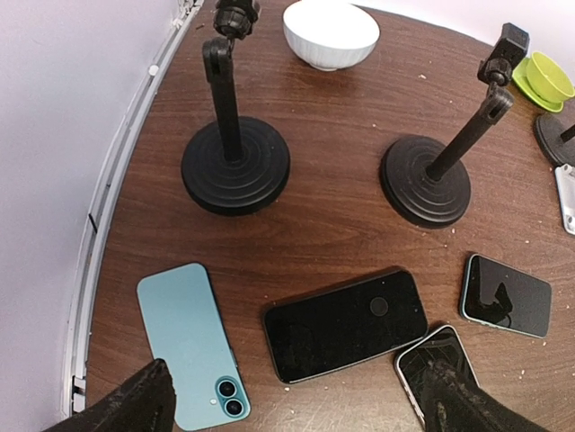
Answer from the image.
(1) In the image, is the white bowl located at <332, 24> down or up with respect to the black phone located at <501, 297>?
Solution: up
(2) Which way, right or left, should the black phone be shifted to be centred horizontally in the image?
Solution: left
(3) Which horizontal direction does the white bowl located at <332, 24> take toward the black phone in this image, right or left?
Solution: right
